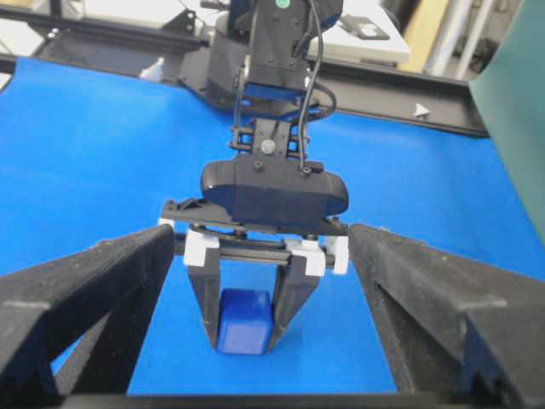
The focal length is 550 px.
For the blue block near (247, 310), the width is 0.039 metres.
